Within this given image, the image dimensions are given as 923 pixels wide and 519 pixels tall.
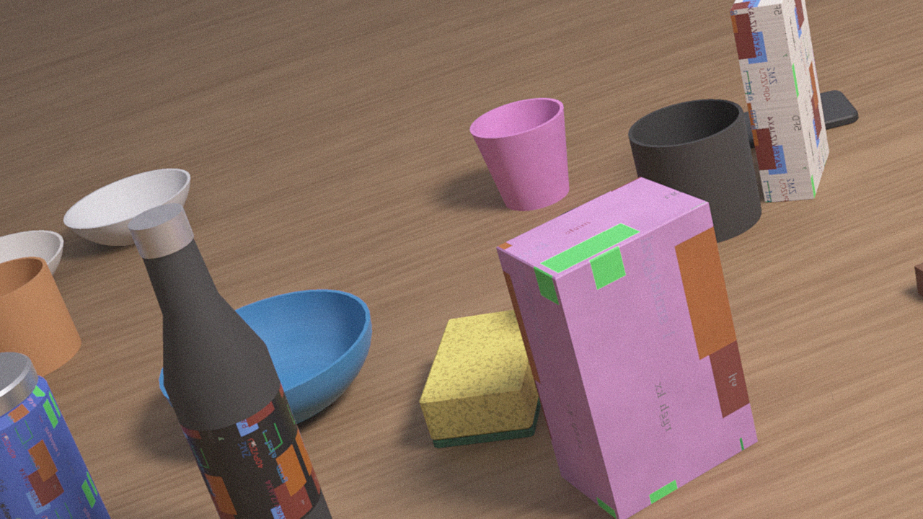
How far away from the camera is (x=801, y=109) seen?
100.7 cm

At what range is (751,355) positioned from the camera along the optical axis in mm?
859

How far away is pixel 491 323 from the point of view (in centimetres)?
90.9

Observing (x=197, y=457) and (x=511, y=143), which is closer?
(x=197, y=457)

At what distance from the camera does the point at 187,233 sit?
697mm

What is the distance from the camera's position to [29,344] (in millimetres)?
1108

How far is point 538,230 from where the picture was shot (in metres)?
0.733

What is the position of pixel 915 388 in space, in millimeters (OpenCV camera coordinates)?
(266, 76, 780)

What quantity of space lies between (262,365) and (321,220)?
552 mm

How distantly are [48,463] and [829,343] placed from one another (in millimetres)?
493

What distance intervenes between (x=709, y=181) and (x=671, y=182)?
0.092 feet

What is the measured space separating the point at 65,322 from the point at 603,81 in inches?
23.90

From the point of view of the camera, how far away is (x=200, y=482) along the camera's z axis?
900 millimetres

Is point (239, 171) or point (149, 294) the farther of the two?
point (239, 171)

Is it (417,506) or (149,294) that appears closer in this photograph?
(417,506)

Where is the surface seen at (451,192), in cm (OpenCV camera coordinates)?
(-0.9, -6.3, 124.3)

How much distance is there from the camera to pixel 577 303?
686mm
